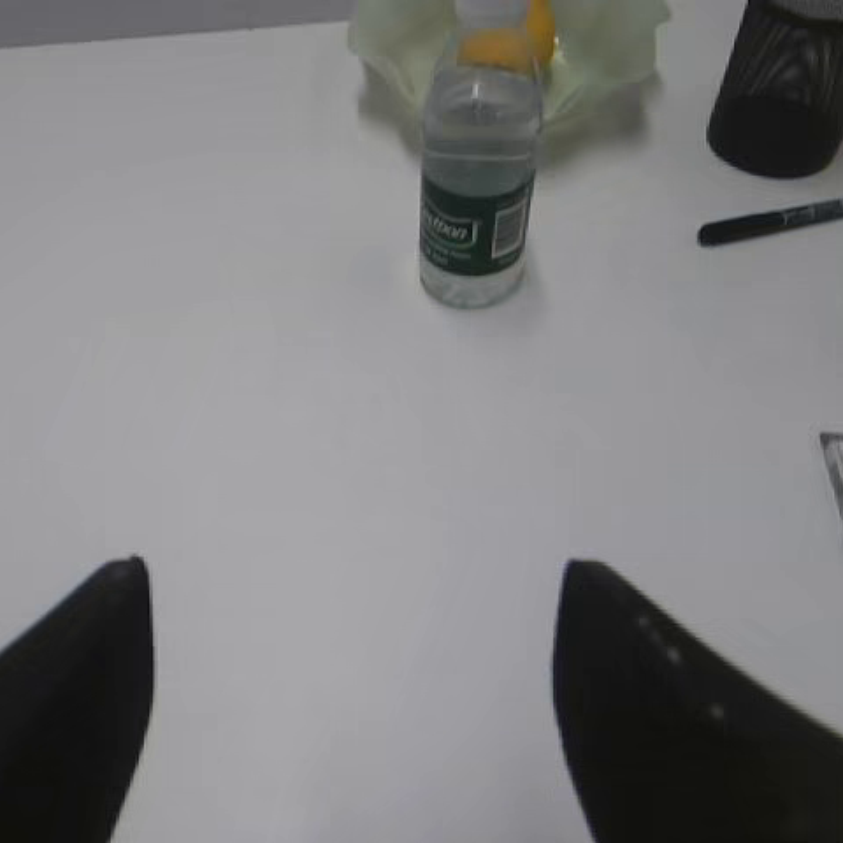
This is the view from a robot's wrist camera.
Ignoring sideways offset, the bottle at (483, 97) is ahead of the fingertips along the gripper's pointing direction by 31.7 cm.
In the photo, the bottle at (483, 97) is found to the right of the gripper.
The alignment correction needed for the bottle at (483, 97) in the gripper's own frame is 6.5 cm to the right and 5.9 cm up.
